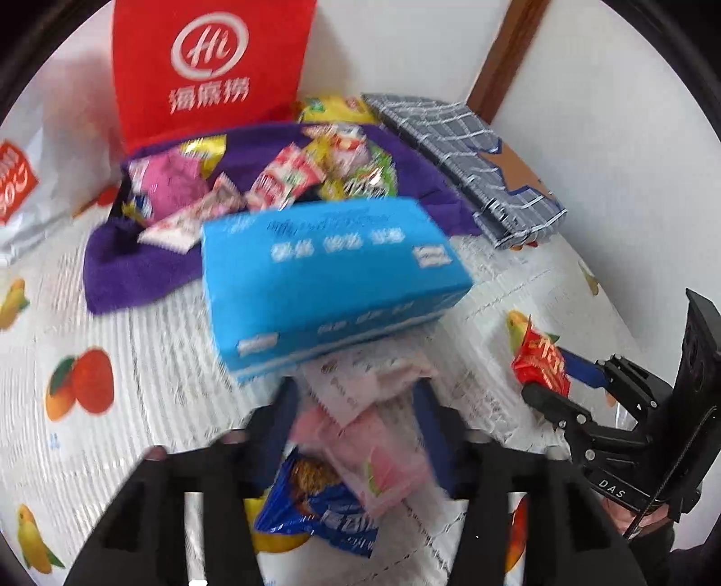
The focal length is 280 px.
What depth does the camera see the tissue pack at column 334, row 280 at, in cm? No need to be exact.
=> 14 centimetres.
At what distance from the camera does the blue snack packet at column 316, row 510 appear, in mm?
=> 110 millimetres.
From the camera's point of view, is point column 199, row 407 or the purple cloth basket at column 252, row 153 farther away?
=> The purple cloth basket at column 252, row 153.
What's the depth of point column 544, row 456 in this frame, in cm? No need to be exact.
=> 6 centimetres.
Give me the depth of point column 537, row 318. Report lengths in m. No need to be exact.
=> 0.24 metres.
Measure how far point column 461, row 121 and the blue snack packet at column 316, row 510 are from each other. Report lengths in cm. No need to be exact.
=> 57 centimetres.
